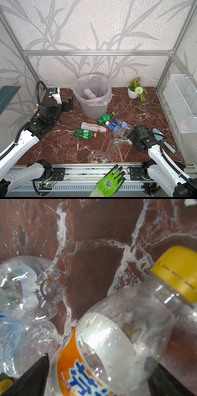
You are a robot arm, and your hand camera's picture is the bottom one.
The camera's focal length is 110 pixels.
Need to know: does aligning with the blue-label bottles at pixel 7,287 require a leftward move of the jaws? yep
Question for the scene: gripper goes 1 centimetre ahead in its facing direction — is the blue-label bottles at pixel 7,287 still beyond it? yep
